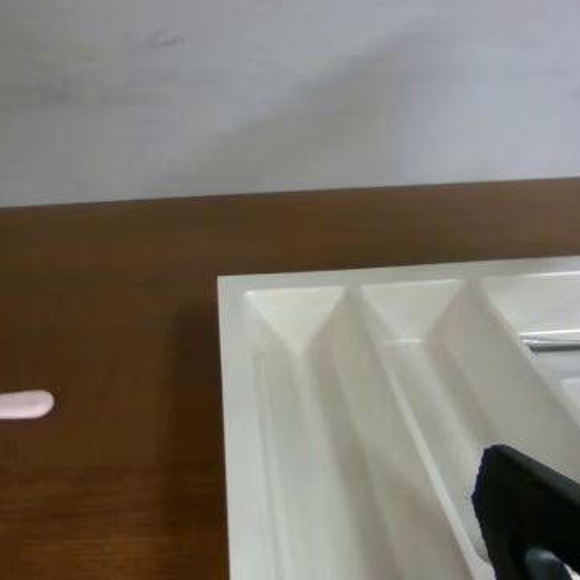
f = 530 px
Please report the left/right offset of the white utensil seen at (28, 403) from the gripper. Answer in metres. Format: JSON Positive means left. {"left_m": 0.13}
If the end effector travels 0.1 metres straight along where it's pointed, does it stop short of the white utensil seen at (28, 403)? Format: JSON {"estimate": true}
